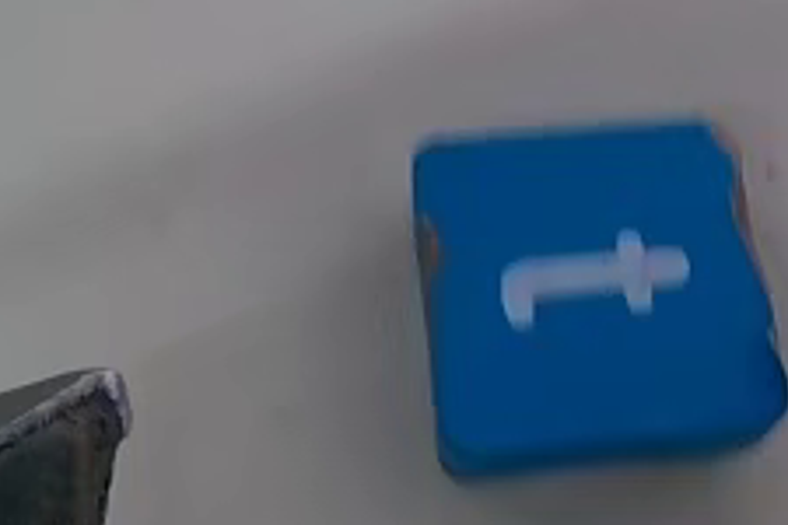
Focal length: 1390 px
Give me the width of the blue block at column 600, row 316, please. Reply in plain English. Maybe 1.2 in.
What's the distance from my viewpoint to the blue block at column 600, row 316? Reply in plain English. It's roughly 4.7 in from the lens.
